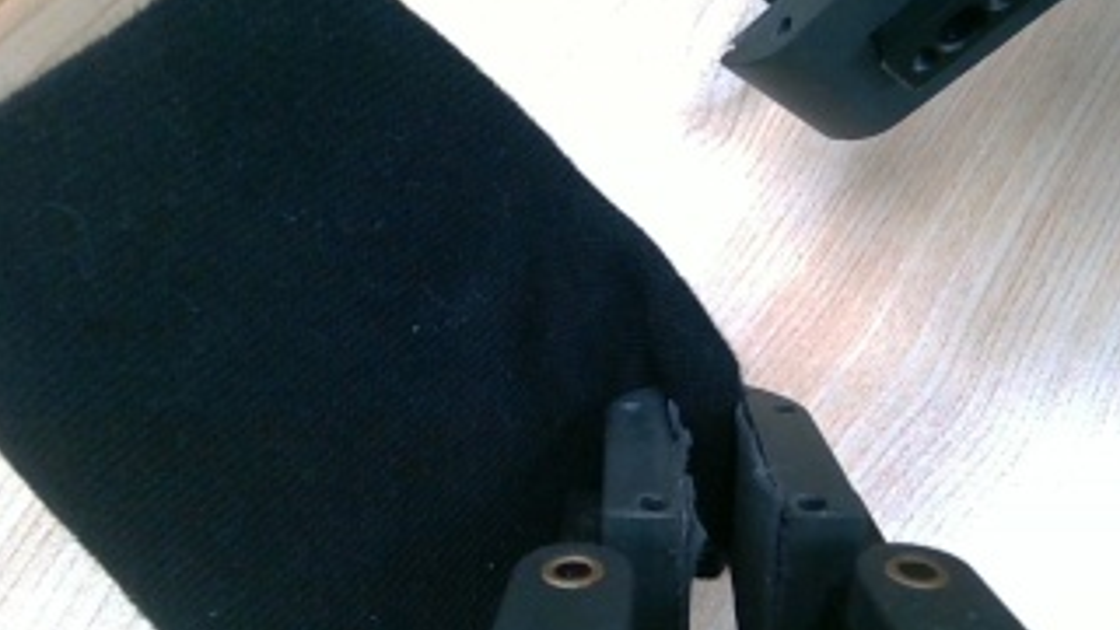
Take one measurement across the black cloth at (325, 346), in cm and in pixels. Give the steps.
Real size ≈ 7.1 cm
Opposite edges: (92, 547), (554, 151)
Size in pixels = √((554 - 92)² + (547 - 151)²) = 608 px
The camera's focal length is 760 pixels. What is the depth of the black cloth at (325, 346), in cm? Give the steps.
Depth = focal length × real size / size in pixels = 760 × 7.1 / 608 = 8.9 cm
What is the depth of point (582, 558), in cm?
6.7
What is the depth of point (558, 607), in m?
0.062
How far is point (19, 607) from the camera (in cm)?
11.5
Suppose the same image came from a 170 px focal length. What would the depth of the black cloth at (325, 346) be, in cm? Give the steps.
Depth = focal length × real size / size in pixels = 170 × 7.1 / 608 = 2.0 cm
